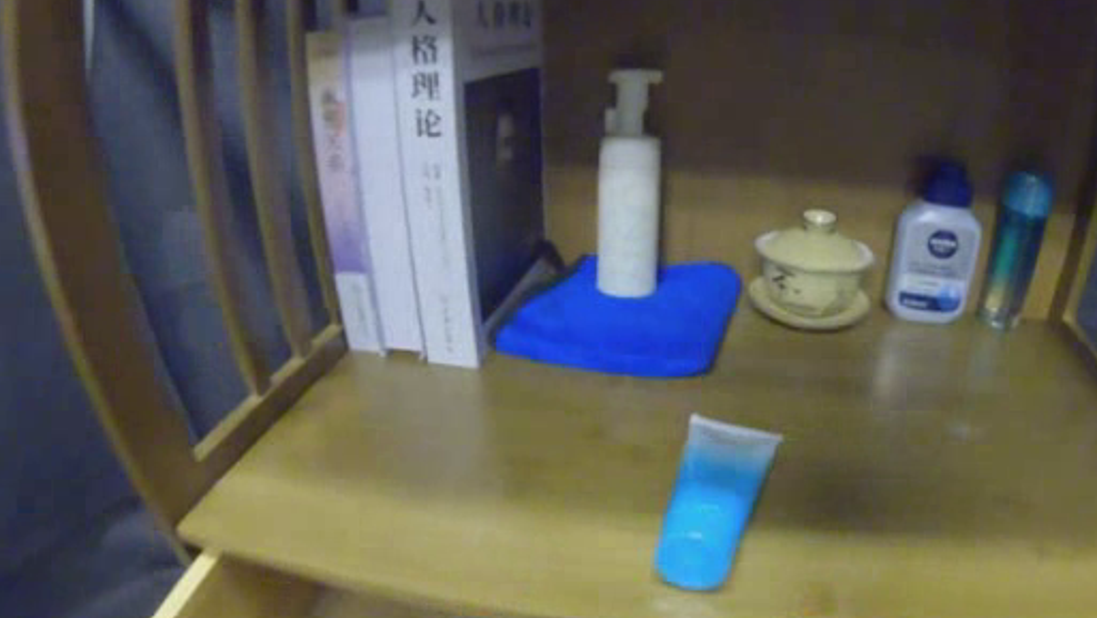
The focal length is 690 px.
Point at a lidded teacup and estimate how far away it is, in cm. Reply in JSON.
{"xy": [813, 270], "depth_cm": 44.0}
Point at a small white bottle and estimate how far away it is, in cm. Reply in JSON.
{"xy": [935, 259], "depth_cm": 47.0}
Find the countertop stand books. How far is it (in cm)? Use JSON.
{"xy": [430, 167], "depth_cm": 35.4}
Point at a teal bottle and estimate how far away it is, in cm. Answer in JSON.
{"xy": [1016, 244], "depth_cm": 46.6}
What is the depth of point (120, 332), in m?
0.227
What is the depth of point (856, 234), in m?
0.505
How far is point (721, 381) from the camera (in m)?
0.416
